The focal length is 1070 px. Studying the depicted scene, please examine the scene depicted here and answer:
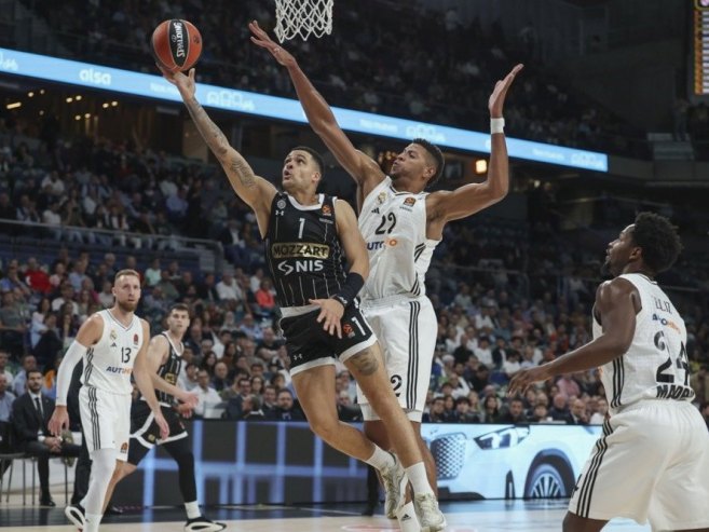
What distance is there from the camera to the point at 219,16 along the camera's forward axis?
70.9 feet

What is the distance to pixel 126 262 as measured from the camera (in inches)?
669

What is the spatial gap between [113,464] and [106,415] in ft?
1.37

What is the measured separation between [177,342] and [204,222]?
1038cm

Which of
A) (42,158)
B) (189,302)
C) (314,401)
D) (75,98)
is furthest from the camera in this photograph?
(75,98)

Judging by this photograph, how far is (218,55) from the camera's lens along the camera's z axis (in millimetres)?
20483

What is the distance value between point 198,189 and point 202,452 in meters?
9.36

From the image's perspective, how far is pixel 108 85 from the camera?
17748 mm

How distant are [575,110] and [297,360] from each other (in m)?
22.7

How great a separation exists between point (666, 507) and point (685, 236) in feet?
82.4

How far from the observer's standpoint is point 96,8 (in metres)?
19.3

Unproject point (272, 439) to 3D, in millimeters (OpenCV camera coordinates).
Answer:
(-952, 2017, 12445)

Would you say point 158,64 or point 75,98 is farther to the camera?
point 75,98

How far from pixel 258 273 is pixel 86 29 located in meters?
5.22

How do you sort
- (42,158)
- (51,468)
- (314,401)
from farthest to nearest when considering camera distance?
(42,158), (51,468), (314,401)

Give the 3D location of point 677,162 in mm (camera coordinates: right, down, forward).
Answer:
(7927, -2545, 26348)

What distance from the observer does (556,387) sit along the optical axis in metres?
17.1

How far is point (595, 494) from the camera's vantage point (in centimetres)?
455

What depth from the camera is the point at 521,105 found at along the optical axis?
1025 inches

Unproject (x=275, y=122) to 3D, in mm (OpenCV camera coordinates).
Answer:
(-1433, -2610, 19499)

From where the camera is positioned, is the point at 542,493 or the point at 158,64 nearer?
the point at 158,64

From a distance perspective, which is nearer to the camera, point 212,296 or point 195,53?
point 195,53

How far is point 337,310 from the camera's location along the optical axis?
5652mm
